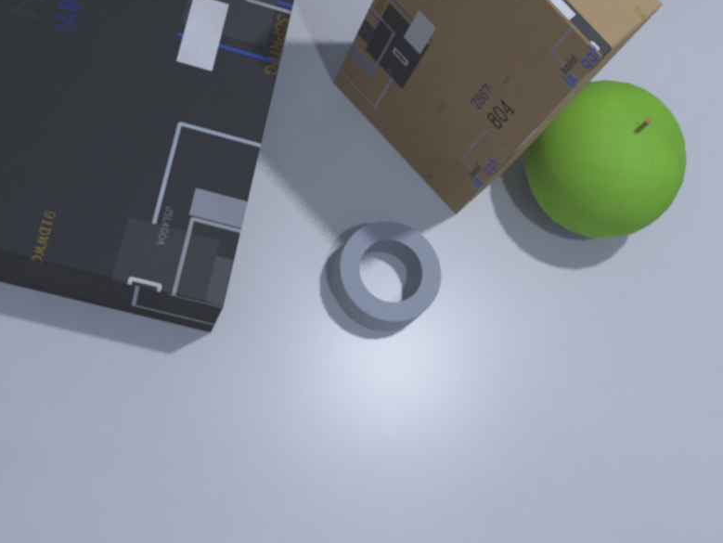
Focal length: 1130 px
Which object, the surface at (684, 328) or the box @ (479, 74), has more distance to the camera?
Answer: the surface at (684, 328)
The surface at (438, 18) vs the surface at (503, 369), which is nearer the lens?
Answer: the surface at (438, 18)
Tell me the distance from the viewpoint to the surface at (88, 183).
Answer: 19.7 inches
How far does the surface at (215, 469) lie from the point of view of this shot?
Answer: 20.5 inches
At what distance from the camera does the surface at (159, 70) appear?
Answer: 20.6 inches
Length of the straight line joining the surface at (159, 70) and the box @ (479, 74)?
Answer: 5.8 inches
I'd like the distance from the camera to the surface at (354, 193).
Answer: 22.9 inches
